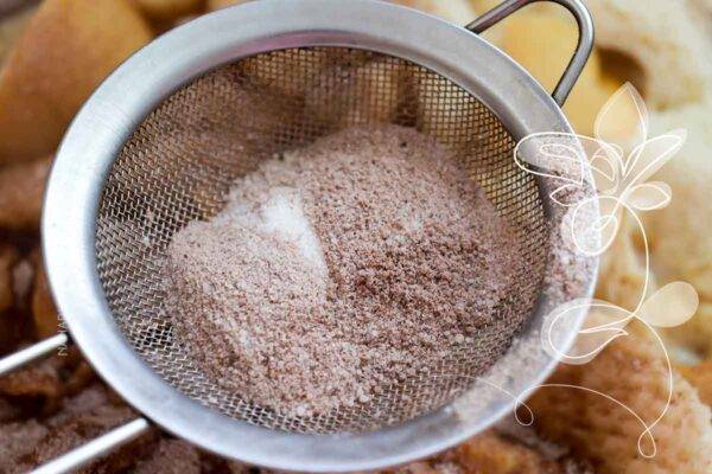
[request] I'm wondering whether the brown powder near 341,270 is less wide than 1 inch.
[reply] No
[request] For a 2 inches opening, is the fine mesh sieve near 281,122 narrow enough?
[reply] No
[request] In terms of depth, which comes first from the camera: the fine mesh sieve near 281,122 or the brown powder near 341,270?
[reply] Pretty sure it's the brown powder.
